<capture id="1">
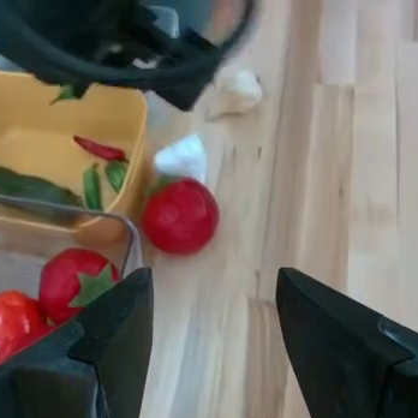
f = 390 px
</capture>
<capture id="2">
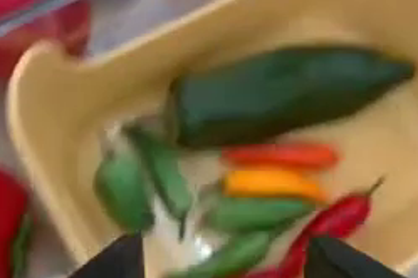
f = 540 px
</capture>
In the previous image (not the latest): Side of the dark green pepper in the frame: left.
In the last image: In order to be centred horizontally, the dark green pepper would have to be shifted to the left.
